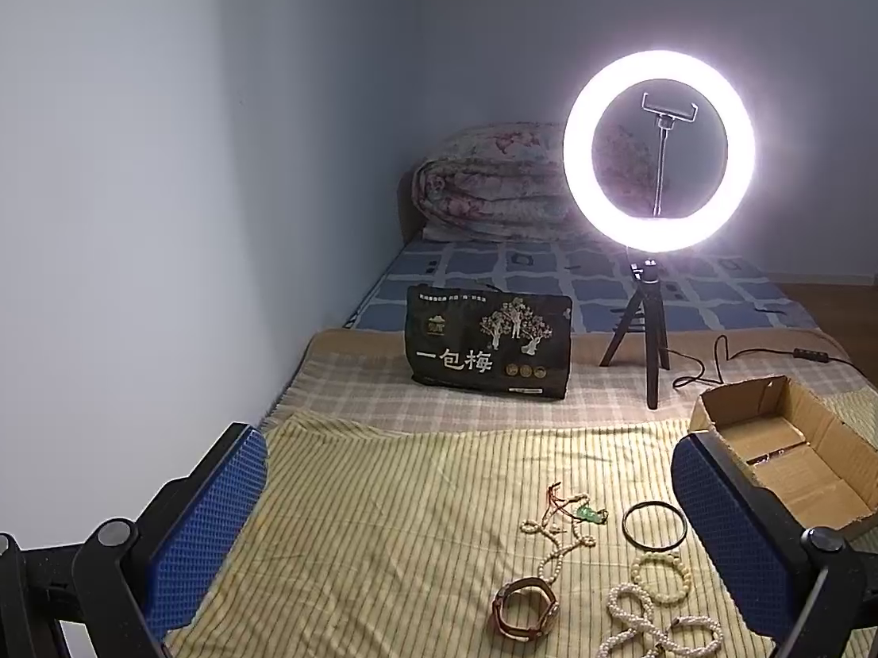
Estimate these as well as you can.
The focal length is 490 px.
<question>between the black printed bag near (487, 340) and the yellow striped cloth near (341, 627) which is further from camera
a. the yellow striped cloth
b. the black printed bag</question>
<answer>b</answer>
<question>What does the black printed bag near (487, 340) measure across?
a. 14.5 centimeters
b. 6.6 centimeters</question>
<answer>a</answer>
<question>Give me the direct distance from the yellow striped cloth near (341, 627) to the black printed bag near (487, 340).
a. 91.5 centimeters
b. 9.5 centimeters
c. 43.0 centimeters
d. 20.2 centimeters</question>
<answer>c</answer>
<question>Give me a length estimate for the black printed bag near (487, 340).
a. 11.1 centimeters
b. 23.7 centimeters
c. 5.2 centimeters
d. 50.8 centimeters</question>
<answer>b</answer>
